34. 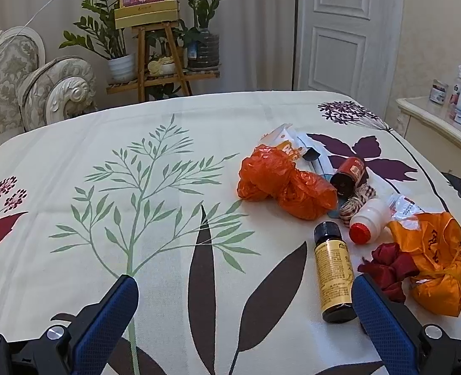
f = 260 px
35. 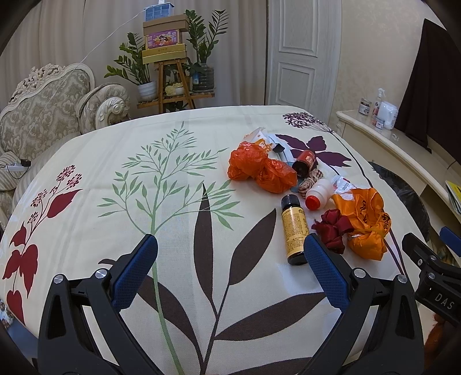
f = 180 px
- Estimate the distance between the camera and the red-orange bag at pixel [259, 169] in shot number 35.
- Around 193 millimetres.
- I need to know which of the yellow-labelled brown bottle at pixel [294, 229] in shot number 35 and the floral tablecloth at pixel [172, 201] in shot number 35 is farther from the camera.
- The floral tablecloth.
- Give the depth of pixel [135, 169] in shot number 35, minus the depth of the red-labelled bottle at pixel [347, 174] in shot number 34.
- 42 millimetres.
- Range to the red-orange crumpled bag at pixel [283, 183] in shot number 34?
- Around 194 millimetres.
